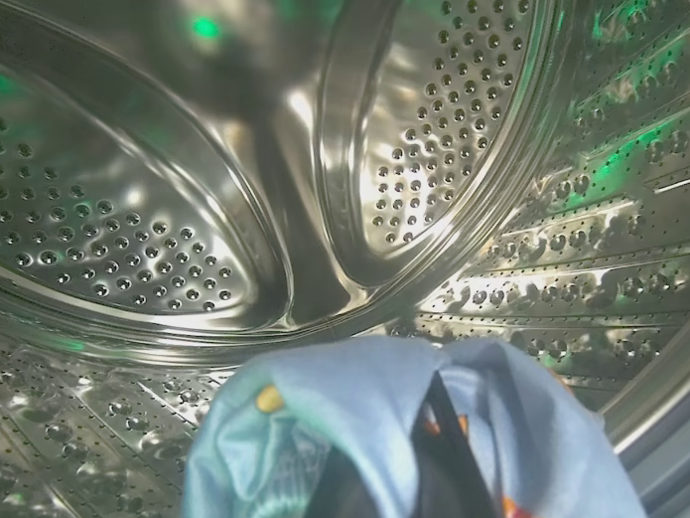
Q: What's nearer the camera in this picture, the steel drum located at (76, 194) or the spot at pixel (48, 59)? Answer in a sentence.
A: Measured from the camera, the closer of the steel drum located at (76, 194) and the spot at pixel (48, 59) is the spot at pixel (48, 59).
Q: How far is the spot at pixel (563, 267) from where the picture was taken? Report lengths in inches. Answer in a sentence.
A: The z-distance from the camera to the spot at pixel (563, 267) is 14 inches.
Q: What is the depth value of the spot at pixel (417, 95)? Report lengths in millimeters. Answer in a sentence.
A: From the viewpoint of this photo, the spot at pixel (417, 95) is 379 millimeters away.
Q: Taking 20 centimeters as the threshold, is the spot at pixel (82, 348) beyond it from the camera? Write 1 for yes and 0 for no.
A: 1
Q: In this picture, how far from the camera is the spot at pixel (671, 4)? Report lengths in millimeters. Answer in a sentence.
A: Measured from the camera, the spot at pixel (671, 4) is 283 millimeters away.
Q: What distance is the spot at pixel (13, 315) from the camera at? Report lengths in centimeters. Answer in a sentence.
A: From the lens, the spot at pixel (13, 315) is about 38 centimeters away.
